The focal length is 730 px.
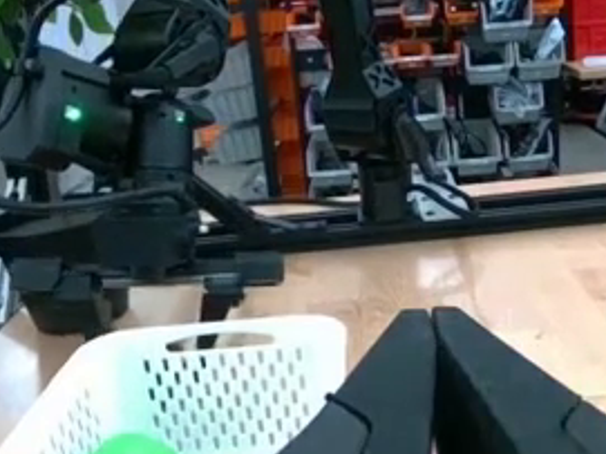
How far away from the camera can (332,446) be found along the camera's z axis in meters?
0.065

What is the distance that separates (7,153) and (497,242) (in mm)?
424

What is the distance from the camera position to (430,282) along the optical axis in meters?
0.601

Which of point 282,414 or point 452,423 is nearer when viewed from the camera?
point 452,423

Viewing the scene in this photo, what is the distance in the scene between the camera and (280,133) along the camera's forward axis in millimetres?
2436

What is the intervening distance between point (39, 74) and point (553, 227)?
1.569 feet

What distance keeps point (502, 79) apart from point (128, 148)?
5.707 ft

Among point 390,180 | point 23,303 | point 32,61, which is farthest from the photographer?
point 390,180

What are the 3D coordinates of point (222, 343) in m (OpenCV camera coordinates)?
(-0.044, 0.064, 0.407)

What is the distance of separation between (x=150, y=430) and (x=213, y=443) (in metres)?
0.035

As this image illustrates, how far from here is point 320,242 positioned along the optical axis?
0.705 m

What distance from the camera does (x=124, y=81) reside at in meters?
0.476

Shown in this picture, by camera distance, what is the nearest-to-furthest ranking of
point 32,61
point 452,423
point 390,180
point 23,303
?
point 452,423, point 32,61, point 23,303, point 390,180

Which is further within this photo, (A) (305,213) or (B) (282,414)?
(A) (305,213)

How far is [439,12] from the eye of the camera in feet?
6.920

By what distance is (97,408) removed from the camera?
38.7 centimetres

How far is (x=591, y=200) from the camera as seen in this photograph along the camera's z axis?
27.79 inches

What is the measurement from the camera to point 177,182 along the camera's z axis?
0.485m

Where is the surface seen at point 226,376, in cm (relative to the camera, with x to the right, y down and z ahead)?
(-4.0, 8.0, 39.7)

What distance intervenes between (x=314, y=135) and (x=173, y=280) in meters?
1.904

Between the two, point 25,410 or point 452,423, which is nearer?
point 452,423

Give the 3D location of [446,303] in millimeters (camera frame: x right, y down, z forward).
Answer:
(113, 60, 566)
